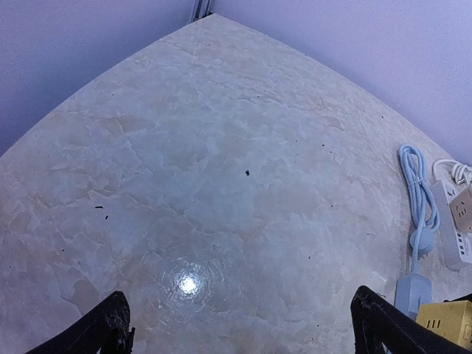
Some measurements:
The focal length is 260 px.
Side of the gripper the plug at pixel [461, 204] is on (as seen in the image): right
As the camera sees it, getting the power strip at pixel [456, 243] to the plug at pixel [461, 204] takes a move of 0.6 in to the right, 2.3 in up and 0.4 in forward.
